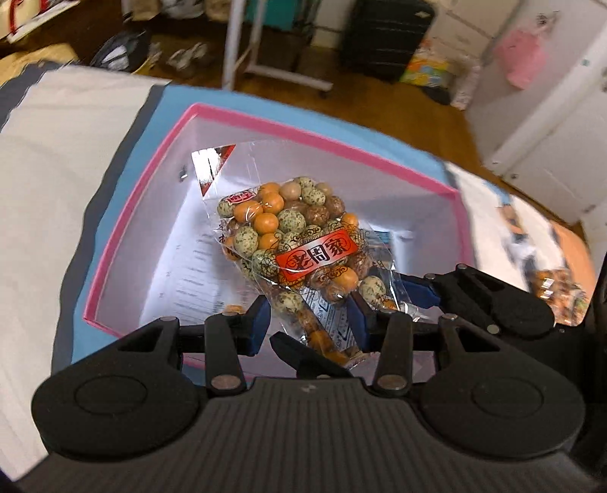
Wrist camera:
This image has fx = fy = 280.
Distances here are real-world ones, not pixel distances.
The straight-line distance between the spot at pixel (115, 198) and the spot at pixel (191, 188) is 102 mm.
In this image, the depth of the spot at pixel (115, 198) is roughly 282 mm.
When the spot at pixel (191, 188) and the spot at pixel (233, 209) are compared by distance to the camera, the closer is the spot at pixel (233, 209).
